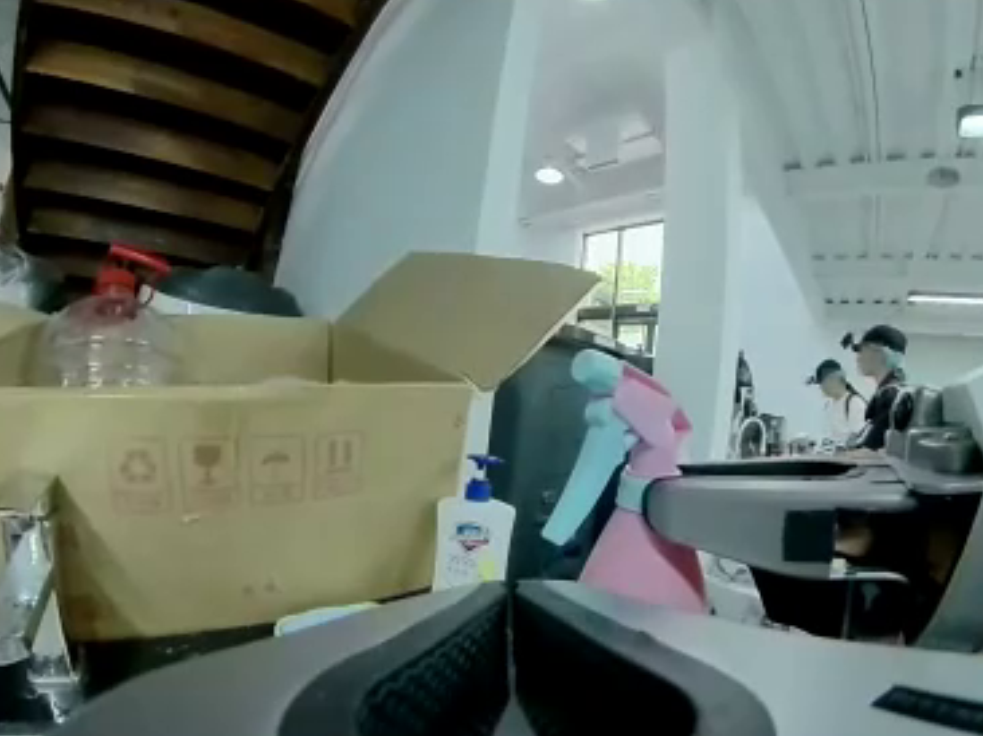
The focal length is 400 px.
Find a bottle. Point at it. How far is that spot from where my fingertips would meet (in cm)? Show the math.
Where the fingertips would meet: pixel (531, 571), depth ≈ 11.0 cm
Bottle: pixel (474, 535), depth ≈ 44.1 cm
Forward = object depth - fingertip depth = 44.1 - 11.0 = 33.1 cm
Right of the fingertips ≈ -4.1 cm
Down from the fingertips ≈ 11.7 cm
Total distance = √(forward² + right² + down²) = √(33.1² + (-4.1)² + 11.7²) = 35.3 cm
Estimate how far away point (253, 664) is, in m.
0.061
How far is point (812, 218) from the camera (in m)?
2.961
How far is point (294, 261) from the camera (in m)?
1.805
